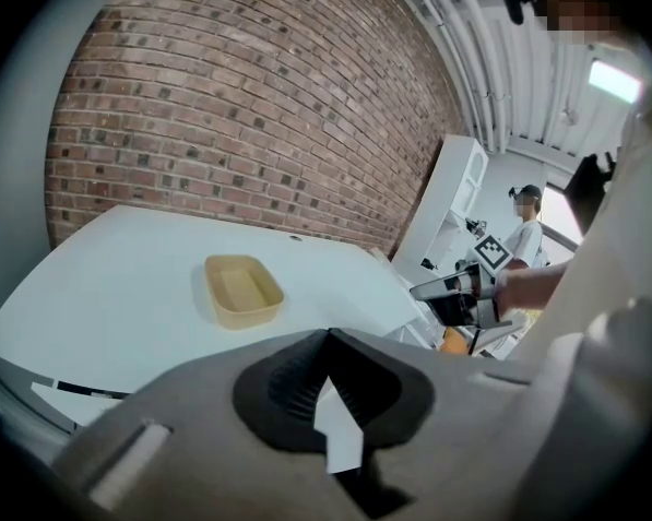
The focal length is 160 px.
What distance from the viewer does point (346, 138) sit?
2.297 ft

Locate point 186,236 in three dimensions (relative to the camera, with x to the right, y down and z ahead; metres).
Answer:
(-0.404, -0.065, 0.392)

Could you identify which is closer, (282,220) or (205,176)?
(205,176)

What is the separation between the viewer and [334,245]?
2.942ft

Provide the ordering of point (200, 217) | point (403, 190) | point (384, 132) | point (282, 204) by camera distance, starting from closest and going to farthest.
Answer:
point (200, 217) < point (282, 204) < point (384, 132) < point (403, 190)

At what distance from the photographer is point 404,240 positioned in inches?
54.29

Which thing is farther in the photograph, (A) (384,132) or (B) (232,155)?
(A) (384,132)

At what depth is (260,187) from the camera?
62.3cm

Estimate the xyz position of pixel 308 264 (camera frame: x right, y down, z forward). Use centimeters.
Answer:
(-5.8, 1.5, 54.8)

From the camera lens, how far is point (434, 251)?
65.70 inches

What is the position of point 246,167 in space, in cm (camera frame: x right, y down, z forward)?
(-31.3, -35.8, 55.2)

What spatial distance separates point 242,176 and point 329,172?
1.344 ft

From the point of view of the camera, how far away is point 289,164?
2.091ft

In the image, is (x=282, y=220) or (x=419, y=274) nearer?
(x=282, y=220)

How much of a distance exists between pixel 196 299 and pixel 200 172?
0.503 m

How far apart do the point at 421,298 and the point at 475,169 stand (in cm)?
237.4

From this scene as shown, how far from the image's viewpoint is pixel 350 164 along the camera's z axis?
2.601 feet

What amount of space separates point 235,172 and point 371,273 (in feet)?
2.275

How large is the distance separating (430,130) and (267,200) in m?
1.402

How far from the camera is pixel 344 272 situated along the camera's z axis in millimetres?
599

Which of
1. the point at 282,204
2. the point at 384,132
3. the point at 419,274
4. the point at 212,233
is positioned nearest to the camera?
the point at 212,233

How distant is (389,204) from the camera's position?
114.2cm

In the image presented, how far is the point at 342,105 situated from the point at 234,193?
0.643 metres
